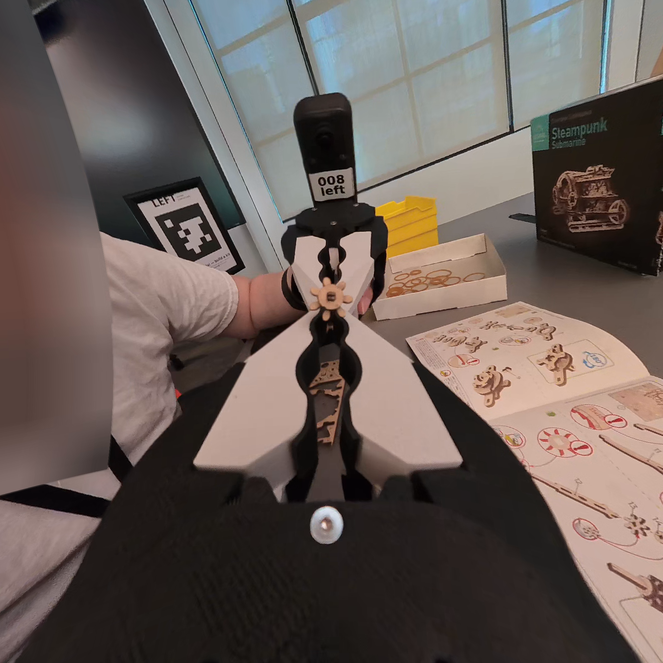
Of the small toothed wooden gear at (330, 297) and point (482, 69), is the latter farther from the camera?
Yes
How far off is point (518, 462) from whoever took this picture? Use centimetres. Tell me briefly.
Point (518, 462) sits 6.4 cm from the camera.
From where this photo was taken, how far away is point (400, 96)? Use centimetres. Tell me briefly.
The estimated depth of point (400, 96) from the camera is 241.2 cm.
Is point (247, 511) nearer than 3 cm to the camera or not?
No
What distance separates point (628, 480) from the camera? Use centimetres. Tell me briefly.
The depth of point (628, 480) is 15.4 cm.
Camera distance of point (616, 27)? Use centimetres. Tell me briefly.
The estimated depth of point (616, 27) from the camera is 213.5 cm.
